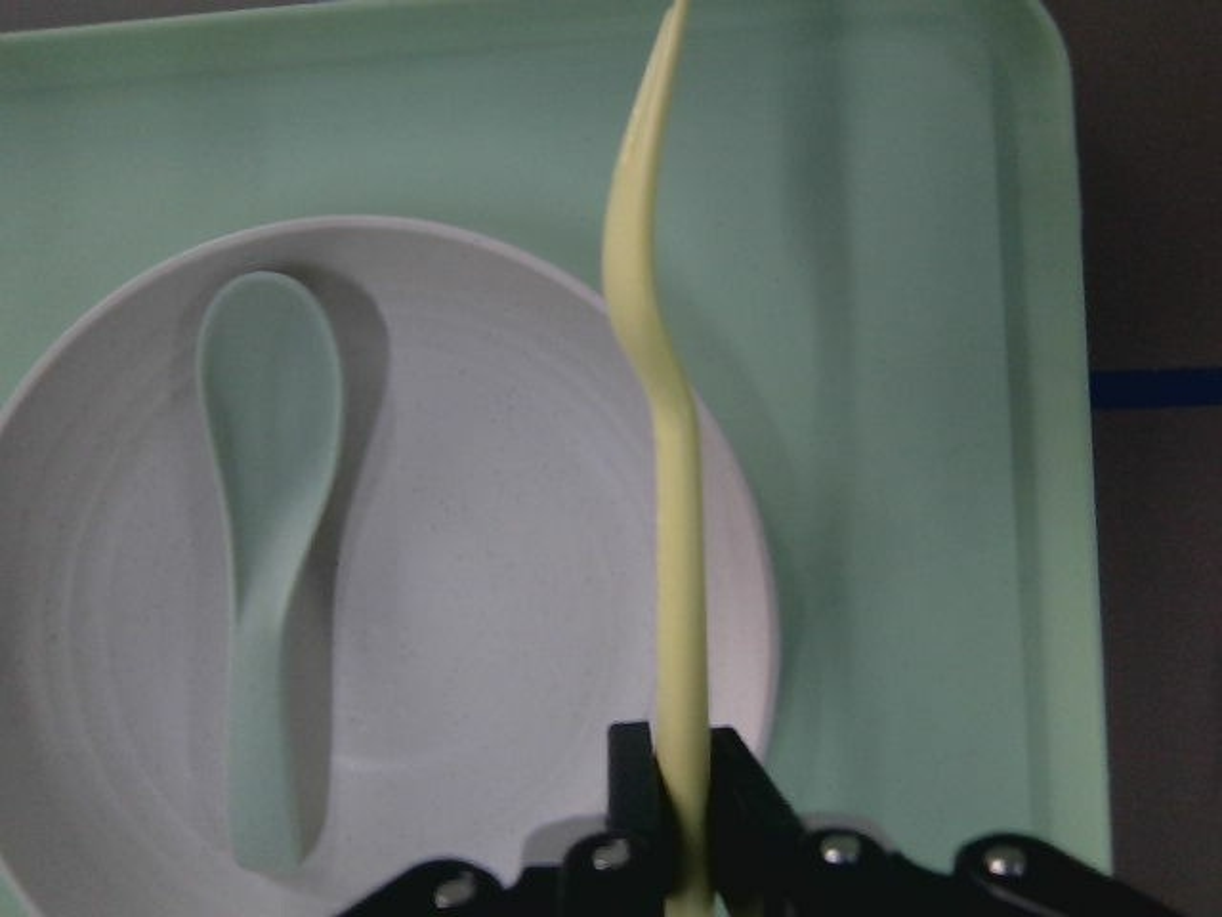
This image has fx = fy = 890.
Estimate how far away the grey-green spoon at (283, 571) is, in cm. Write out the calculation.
True size ≈ 14.7 cm
Edge pixels: (262, 271), (303, 854)
Apparent size = sqrt((303 - 262)^2 + (854 - 271)^2) = 584 px
Depth = focal length * true size / apparent size = 890 * 14.7 / 584 = 22.4 cm
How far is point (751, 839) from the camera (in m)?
0.119
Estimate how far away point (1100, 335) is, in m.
0.226
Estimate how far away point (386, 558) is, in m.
0.230
